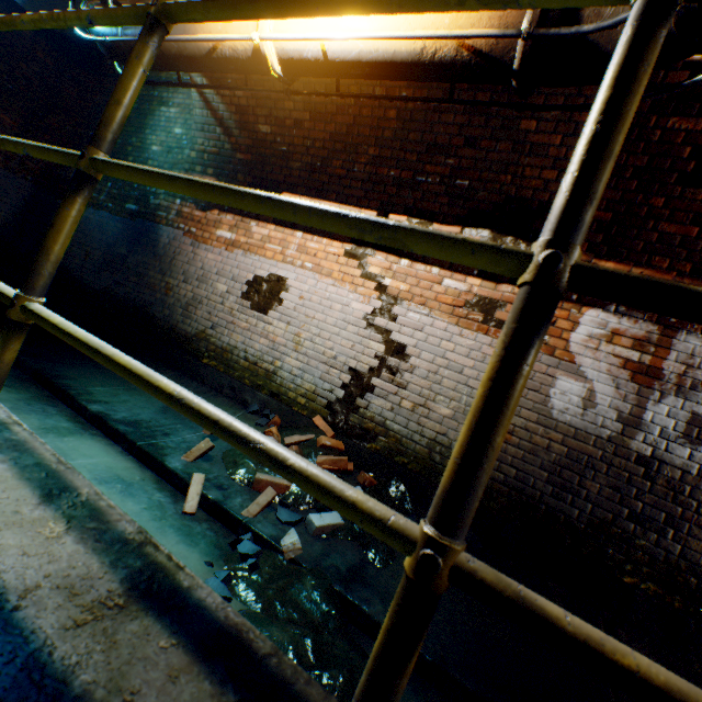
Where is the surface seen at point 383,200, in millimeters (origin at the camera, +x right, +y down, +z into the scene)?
(380, -1772, 4125)

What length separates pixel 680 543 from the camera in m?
2.78

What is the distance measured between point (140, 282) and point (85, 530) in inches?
233

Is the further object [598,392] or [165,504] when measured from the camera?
[598,392]

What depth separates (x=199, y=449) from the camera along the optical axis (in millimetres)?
3141

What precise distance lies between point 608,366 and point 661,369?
383 mm

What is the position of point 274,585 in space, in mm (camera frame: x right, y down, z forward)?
(-464, 1427, 2139)

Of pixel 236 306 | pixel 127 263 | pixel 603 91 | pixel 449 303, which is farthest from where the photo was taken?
pixel 127 263

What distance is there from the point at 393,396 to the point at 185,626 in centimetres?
336

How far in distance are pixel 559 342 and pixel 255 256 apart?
3.84m

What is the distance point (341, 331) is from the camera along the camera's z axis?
418 centimetres

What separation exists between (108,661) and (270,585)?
6.55 feet

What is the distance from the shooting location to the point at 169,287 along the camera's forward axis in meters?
5.36

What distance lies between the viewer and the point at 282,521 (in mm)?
2691

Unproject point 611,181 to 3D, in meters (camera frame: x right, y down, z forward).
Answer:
(2.30, -1.49, 3.10)

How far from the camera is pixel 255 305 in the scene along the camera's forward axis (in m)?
4.63

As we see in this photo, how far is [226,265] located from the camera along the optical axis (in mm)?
5012

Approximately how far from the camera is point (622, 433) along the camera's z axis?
3.04 m

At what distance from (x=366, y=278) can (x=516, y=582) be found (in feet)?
12.6

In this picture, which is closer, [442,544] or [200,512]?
[442,544]

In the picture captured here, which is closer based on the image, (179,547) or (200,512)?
(179,547)

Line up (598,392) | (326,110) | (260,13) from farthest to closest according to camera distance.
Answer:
(326,110) > (598,392) > (260,13)

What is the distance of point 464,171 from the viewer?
3648 millimetres
